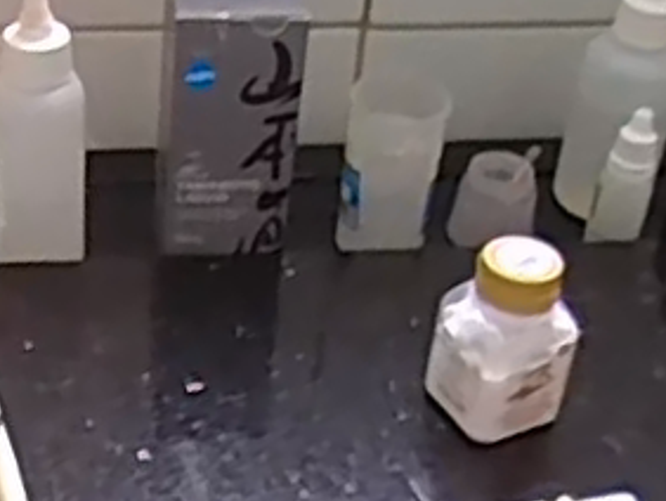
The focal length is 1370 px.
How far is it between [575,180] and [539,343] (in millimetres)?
200

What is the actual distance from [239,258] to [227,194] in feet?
0.106

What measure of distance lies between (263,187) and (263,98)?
0.146ft

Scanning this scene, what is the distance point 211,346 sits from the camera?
0.558m

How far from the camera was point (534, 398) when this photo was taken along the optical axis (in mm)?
528

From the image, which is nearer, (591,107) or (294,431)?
(294,431)

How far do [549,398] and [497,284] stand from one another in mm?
54

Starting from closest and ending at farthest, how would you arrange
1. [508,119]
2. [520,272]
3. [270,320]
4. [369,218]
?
[520,272]
[270,320]
[369,218]
[508,119]

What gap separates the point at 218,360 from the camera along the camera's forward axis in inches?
21.73

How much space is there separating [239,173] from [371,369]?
0.102m

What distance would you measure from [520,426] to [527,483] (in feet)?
0.071

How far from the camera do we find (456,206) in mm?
669

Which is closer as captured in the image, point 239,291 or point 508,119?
point 239,291

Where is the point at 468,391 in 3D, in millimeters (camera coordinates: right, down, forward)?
(50, 53, 523)

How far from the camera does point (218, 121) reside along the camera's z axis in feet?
1.882

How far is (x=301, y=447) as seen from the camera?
520 mm

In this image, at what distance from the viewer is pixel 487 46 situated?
2.354 feet

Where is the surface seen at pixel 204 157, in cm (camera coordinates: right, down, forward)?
(-5.5, -4.0, 58.2)

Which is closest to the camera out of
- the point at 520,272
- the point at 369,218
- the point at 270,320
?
the point at 520,272

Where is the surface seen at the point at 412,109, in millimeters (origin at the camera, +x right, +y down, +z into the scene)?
(36, -65, 644)

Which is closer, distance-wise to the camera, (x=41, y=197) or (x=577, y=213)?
(x=41, y=197)

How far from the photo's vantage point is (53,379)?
53.0 centimetres

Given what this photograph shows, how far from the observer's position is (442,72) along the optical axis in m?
0.723
